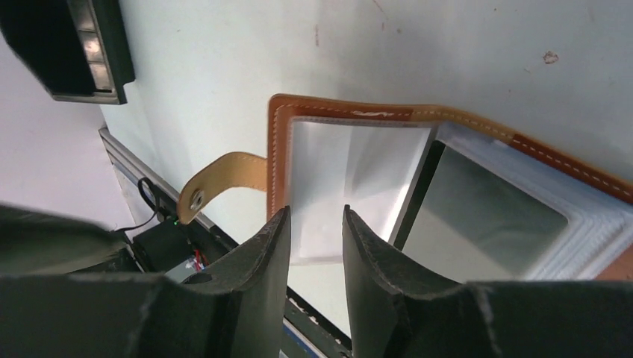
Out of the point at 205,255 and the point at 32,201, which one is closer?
the point at 205,255

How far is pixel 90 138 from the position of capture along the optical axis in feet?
1.943

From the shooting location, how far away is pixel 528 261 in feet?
0.394

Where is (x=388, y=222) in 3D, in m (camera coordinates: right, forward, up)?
(0.034, 0.159, -0.021)

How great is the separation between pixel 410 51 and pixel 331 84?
1.97 inches

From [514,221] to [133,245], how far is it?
16.76 inches

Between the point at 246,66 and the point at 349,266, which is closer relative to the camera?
the point at 349,266

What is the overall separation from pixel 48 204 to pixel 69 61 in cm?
39.0

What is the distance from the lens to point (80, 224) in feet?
0.332

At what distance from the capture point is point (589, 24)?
9.6 centimetres

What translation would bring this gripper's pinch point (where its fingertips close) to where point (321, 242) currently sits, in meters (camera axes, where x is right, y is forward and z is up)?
(0.003, 0.018, -0.016)

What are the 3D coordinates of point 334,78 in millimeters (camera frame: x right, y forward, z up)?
(8, 172, 54)

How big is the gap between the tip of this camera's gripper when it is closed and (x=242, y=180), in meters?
0.044

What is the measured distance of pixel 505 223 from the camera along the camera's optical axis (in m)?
0.117

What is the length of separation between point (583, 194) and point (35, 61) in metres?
0.481

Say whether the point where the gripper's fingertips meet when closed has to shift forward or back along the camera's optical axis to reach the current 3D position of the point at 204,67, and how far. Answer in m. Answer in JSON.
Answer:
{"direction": "forward", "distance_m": 0.105}

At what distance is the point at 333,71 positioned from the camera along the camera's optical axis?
0.170 meters

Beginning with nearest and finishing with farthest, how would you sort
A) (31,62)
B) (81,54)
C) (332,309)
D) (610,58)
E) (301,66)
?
1. (610,58)
2. (301,66)
3. (332,309)
4. (81,54)
5. (31,62)

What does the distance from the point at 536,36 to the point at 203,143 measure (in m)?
0.279

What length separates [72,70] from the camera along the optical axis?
33.0cm

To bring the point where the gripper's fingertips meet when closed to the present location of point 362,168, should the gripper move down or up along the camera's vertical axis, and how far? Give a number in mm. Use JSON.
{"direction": "up", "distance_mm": 21}

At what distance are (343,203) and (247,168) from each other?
52 millimetres

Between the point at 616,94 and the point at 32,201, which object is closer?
the point at 616,94

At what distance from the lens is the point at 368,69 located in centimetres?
15.5

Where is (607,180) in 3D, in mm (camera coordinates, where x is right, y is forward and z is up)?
(95, 105, 0)

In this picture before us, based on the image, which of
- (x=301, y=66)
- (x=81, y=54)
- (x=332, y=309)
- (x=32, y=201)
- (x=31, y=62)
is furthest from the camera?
(x=32, y=201)

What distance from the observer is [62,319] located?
3.1 cm
